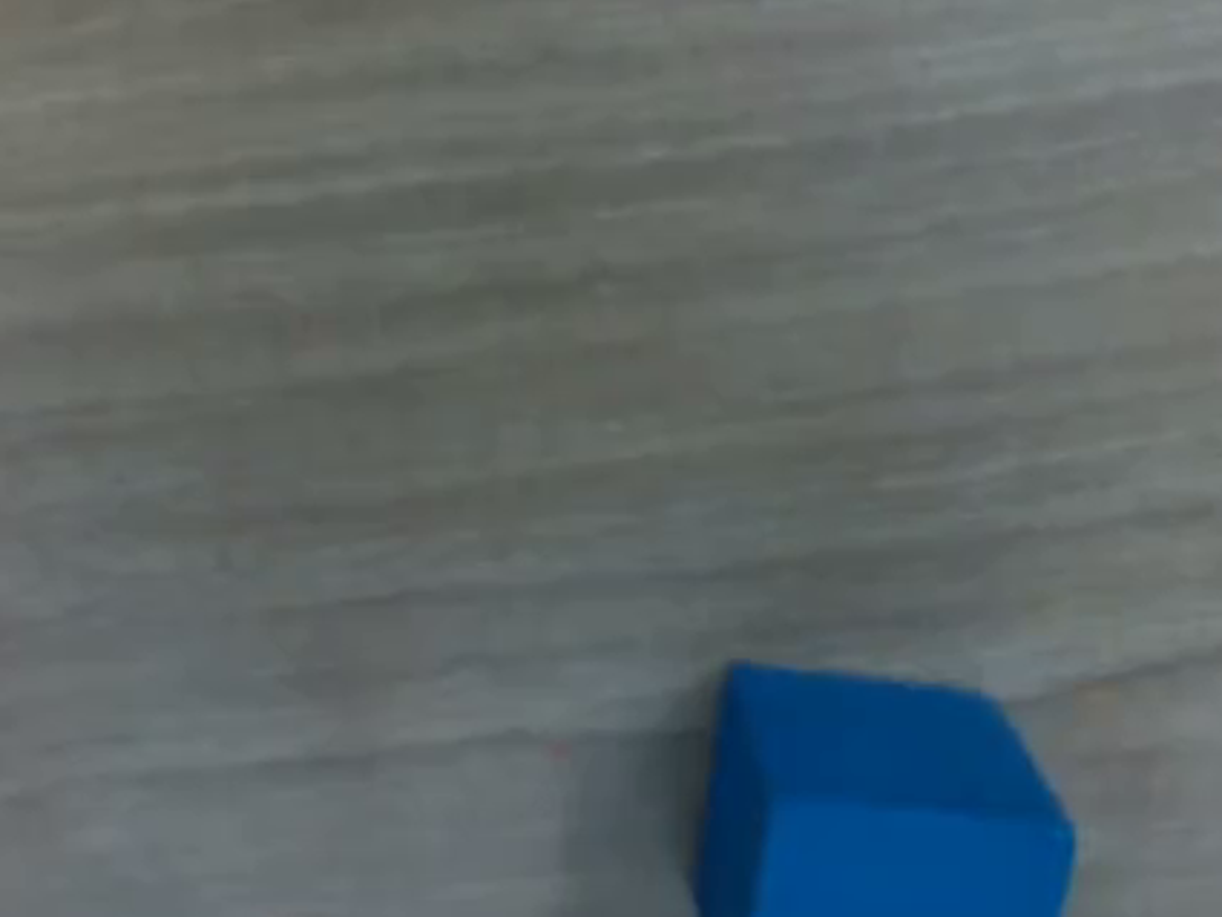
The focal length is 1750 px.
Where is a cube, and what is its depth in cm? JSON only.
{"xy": [887, 855], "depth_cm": 14.4}
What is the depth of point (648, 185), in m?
0.157
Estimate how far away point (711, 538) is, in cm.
16.5
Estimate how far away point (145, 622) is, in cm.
16.7
